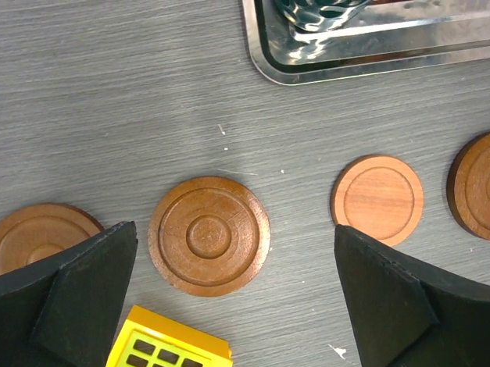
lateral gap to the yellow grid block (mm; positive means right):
-64
